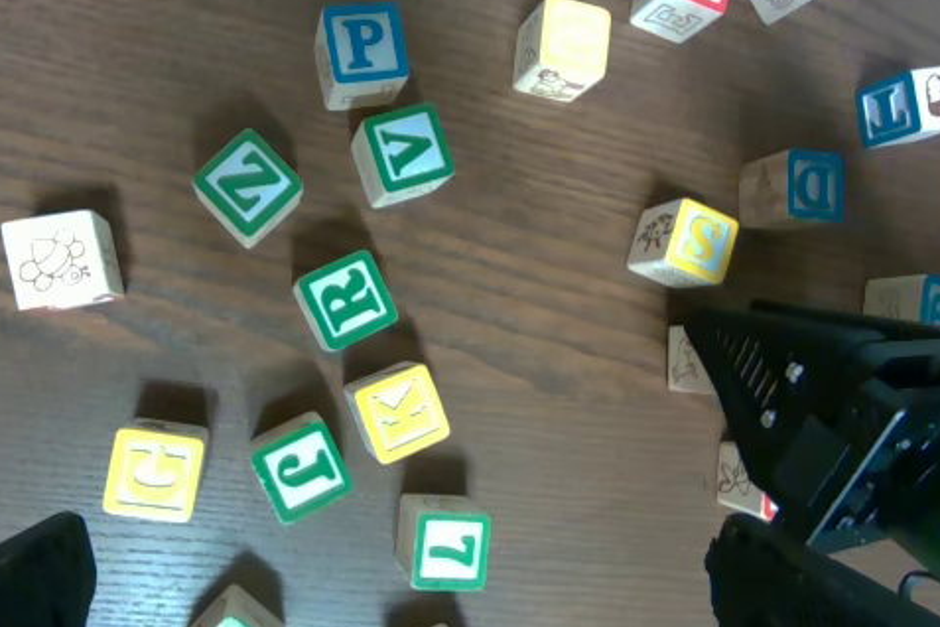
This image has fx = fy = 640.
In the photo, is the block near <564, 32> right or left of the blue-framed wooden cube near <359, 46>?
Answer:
right
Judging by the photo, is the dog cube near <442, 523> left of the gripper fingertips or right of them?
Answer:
right
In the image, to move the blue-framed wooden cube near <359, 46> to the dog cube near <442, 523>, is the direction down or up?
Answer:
down
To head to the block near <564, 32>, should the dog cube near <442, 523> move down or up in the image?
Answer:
up
